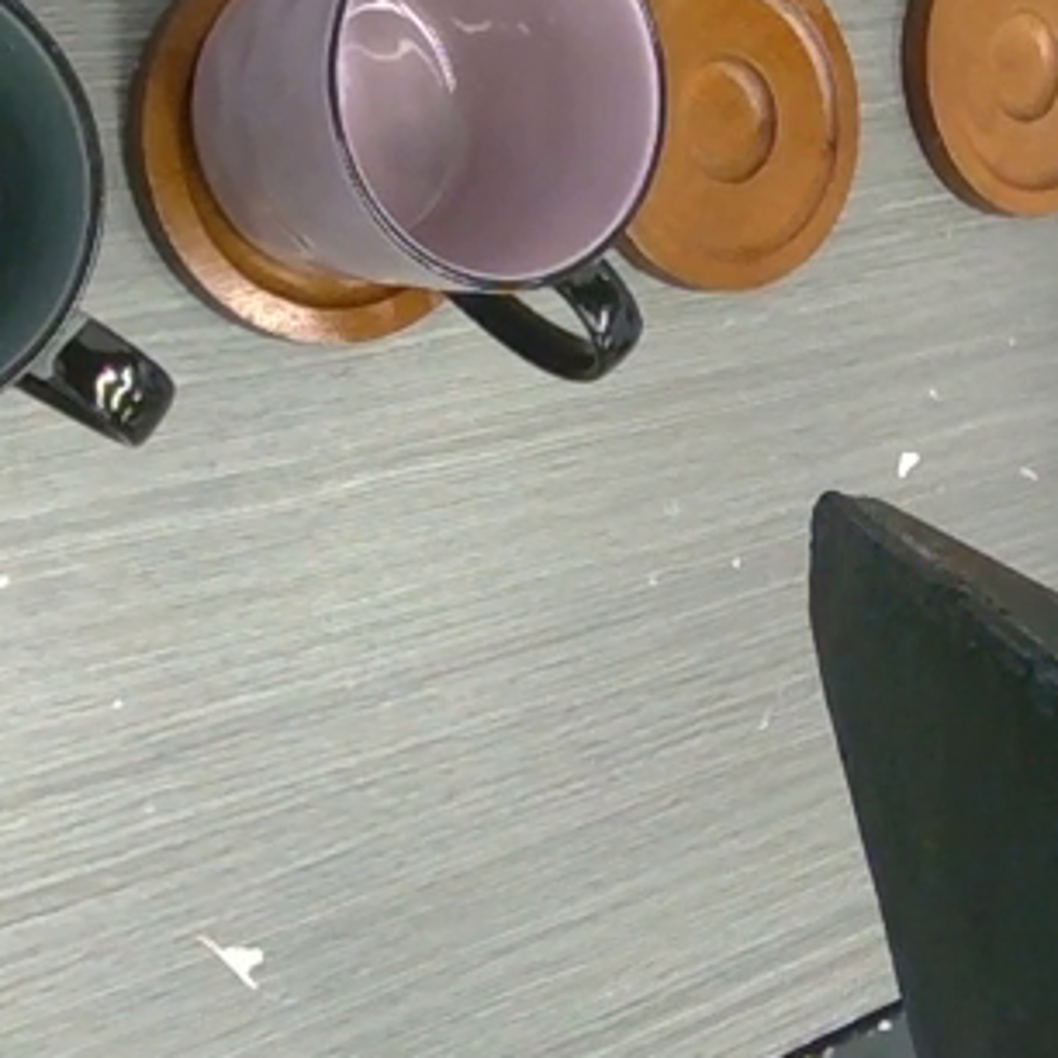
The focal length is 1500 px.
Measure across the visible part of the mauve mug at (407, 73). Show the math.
Physical span ≈ 10.6 cm
Edges: (232, 0), (650, 175)
Apparent span = sqrt((650 - 232)^2 + (175 - 0)^2) = 453 px
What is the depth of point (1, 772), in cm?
37.2
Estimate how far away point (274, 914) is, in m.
0.410
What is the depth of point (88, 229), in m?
0.280
